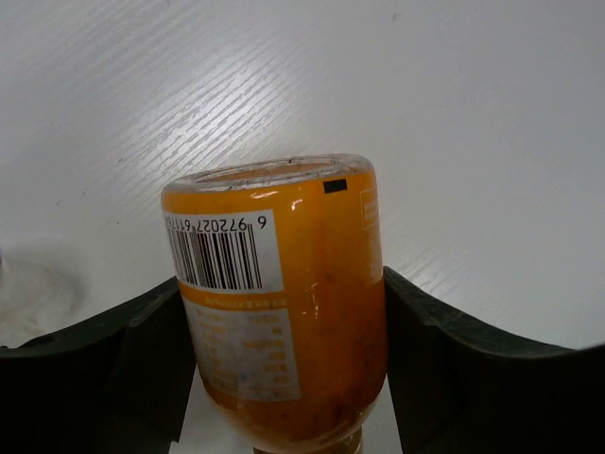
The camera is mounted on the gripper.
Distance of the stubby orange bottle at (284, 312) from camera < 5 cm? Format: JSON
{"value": false}
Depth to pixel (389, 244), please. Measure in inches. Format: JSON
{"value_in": 6}
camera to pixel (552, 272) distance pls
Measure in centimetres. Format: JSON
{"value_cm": 17}
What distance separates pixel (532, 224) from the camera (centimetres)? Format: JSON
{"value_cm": 17}
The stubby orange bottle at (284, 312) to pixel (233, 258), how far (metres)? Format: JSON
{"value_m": 0.02}
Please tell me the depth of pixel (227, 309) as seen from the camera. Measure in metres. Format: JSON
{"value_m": 0.09}
